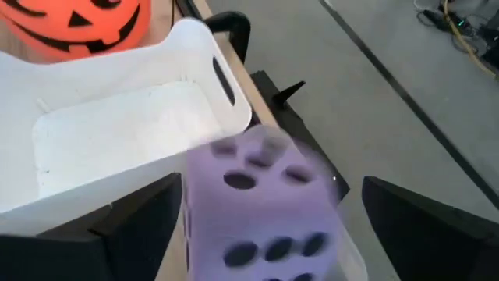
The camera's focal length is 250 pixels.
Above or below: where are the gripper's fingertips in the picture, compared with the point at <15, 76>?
below
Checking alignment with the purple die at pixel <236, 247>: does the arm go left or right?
left
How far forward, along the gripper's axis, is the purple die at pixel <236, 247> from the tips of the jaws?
approximately 24 millimeters
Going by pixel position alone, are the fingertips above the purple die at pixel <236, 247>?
yes
